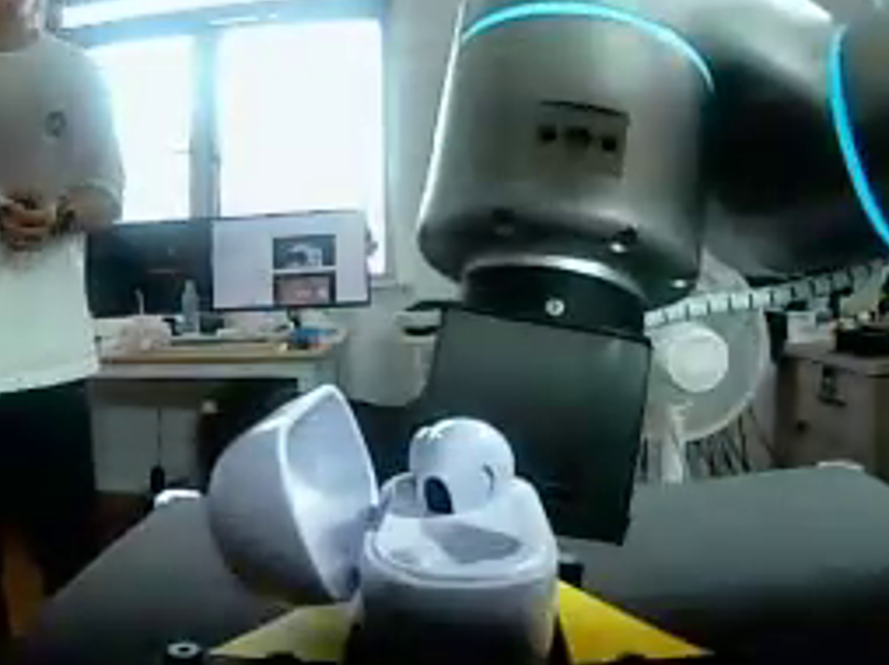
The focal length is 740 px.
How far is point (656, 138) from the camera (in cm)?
21.3
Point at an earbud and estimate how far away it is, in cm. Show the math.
Pixel: (463, 460)
Endpoints: (414, 479), (510, 447)
Size in the image = √((510 - 414)² + (479 - 447)²) = 101 px
Physical size ≈ 1.4 cm
Depth = focal length · physical size / size in the image = 740 · 1.4 / 101 = 10.3 cm
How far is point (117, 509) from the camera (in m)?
2.62
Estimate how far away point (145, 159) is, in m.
2.93
